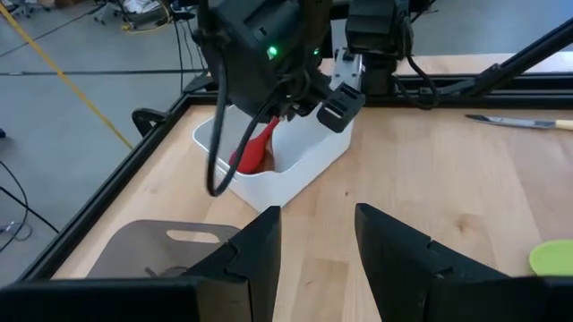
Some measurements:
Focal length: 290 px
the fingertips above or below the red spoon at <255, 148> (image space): Below.
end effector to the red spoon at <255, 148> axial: 27.2 centimeters.
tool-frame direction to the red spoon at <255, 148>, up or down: Down.
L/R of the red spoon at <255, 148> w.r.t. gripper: Left.
